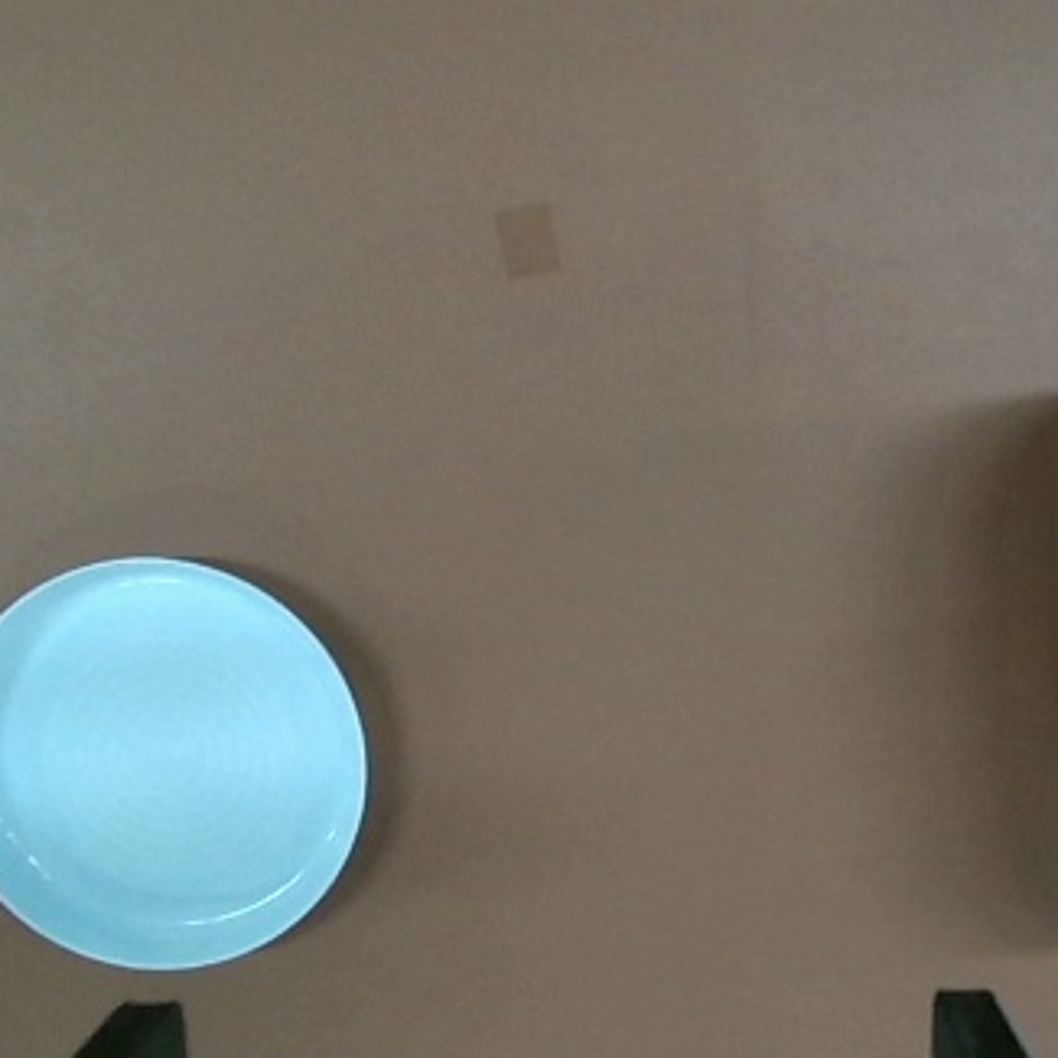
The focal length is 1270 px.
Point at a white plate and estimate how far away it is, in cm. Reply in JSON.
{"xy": [157, 773], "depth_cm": 56.7}
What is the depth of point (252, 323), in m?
0.55
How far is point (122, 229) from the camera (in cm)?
54.3
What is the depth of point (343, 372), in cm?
55.1
